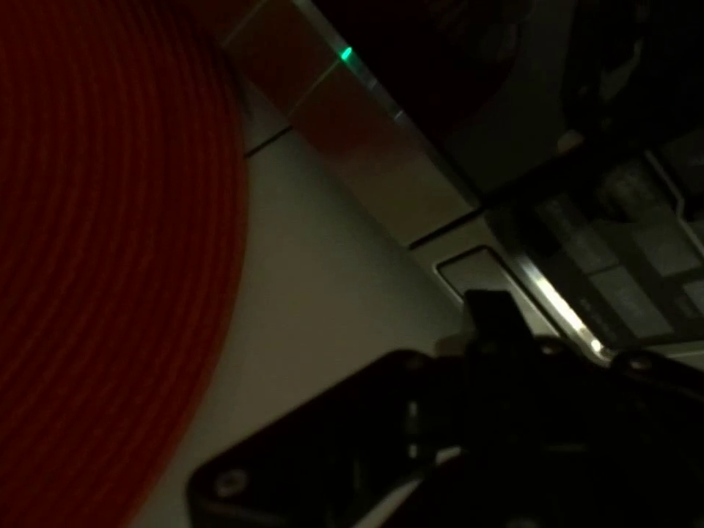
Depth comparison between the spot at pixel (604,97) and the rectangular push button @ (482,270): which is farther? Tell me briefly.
The rectangular push button @ (482,270) sits farther back.
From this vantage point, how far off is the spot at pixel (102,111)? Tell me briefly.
Roughly 182mm from the viewpoint.
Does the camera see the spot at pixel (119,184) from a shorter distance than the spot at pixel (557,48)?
No.
